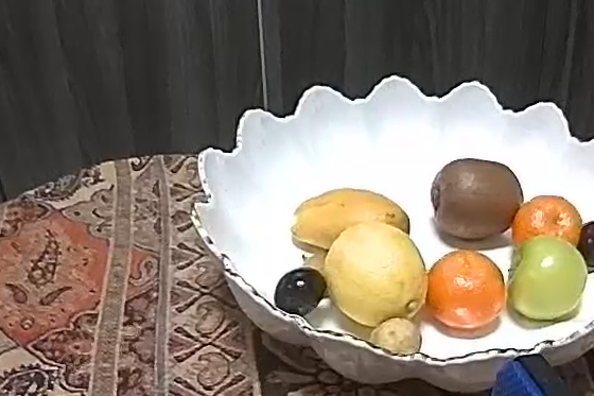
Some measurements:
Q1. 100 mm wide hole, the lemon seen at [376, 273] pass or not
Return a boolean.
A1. true

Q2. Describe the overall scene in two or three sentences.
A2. A bowl with a wavy rim holds an assortment of fruit in yellow, orange, green, brown and dark colours. It rests on a surface covered with an ornately patterned cloth, with dark, wood-grained panels behind. A bit of something blue and black shows at the bottom edge.

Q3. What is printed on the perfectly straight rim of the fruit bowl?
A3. The rim isn't straight; it's scalloped.

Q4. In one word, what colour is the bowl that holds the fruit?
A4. White

